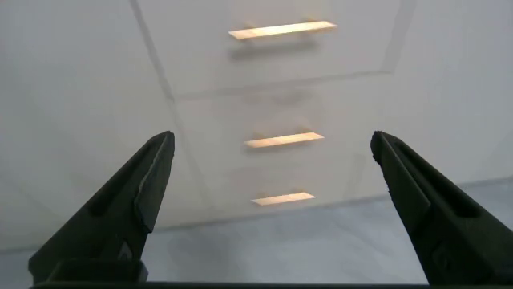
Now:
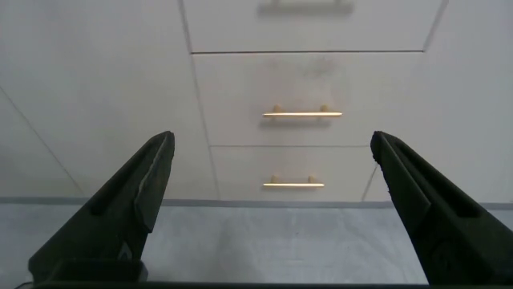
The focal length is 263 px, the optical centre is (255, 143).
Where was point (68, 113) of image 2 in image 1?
[49, 168]
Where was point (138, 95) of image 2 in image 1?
[120, 142]
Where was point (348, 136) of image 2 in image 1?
[325, 148]
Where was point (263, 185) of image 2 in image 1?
[252, 200]
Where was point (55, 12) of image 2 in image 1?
[25, 81]
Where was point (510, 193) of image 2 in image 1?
[470, 172]
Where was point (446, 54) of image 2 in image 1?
[403, 72]
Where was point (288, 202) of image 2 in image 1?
[278, 212]
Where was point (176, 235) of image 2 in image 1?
[176, 263]
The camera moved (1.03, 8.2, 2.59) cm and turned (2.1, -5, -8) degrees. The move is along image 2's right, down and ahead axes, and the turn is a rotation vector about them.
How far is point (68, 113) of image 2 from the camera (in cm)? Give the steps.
Match in image 1: (49, 168)
Lens distortion: small
With the camera's turn undone = (49, 168) rotated by (-2.1, 5, 8) degrees = (81, 150)
Parallax in y = 150 - 113 = 37 px
Pixels from centre = 150 - 143 = 7 px
Depth = (focal length * move down - pixels from centre * move ahead) / parallax = (263 * 8.2 - 7 * 2.59) / 37 = (2156.6 - 18.13) / 37 = 2138.47 / 37 = 57.8 cm
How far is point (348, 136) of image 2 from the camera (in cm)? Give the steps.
Match in image 1: (325, 148)
Lens distortion: small
With the camera's turn undone = (325, 148) rotated by (-2.1, 5, 8) degrees = (348, 170)
Parallax in y = 170 - 136 = 34 px
Pixels from centre = 170 - 143 = 27 px
Depth = (focal length * move down - pixels from centre * move ahead) / parallax = (263 * 8.2 - 27 * 2.59) / 34 = (2156.6 - 69.93) / 34 = 2086.67 / 34 = 61.4 cm
